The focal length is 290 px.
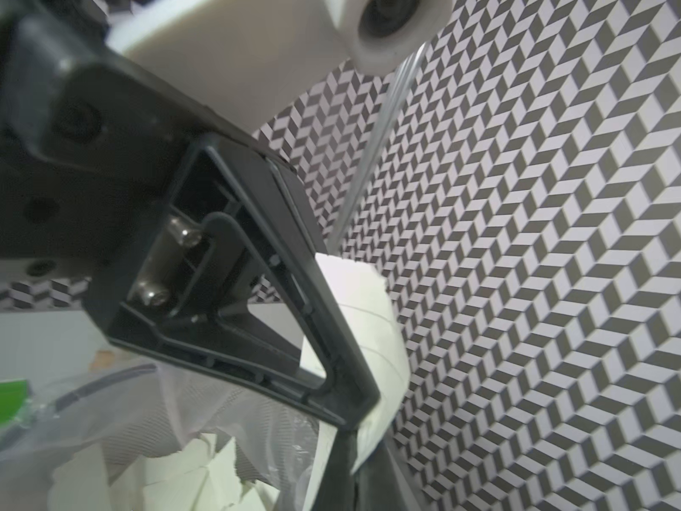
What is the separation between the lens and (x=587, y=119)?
1.268 ft

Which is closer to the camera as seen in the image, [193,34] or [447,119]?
[193,34]

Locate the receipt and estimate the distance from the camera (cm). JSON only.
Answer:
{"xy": [370, 337], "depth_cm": 8.5}

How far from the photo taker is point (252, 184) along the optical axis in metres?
0.079

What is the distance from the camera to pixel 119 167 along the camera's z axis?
6.7 centimetres

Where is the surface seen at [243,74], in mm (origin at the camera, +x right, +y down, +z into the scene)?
(-30, -51, 88)

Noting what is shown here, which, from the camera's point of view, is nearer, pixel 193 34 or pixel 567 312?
pixel 193 34

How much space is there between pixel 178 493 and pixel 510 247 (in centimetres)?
49.9

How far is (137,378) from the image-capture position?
0.785 feet

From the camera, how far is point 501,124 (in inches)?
18.61

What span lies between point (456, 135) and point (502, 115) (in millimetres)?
79

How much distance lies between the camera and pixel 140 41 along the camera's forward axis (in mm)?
69

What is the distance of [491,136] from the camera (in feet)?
1.579

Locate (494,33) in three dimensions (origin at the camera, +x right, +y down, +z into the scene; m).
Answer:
(0.258, -0.348, 0.498)

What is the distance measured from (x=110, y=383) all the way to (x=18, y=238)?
0.224 metres

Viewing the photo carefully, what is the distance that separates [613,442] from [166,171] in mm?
496

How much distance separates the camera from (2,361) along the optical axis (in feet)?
1.355

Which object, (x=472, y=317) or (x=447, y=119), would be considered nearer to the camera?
(x=472, y=317)
